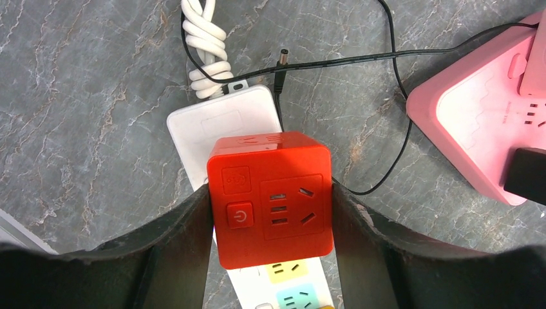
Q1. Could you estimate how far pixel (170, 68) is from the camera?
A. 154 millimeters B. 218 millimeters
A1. B

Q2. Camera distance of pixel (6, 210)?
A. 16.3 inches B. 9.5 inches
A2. B

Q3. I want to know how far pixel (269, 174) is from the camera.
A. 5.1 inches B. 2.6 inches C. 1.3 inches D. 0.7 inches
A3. A

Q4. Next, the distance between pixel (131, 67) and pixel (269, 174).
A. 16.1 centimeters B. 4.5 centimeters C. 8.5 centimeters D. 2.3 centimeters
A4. A

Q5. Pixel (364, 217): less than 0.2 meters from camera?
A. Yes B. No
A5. A

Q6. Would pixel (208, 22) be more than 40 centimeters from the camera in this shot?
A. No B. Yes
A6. A

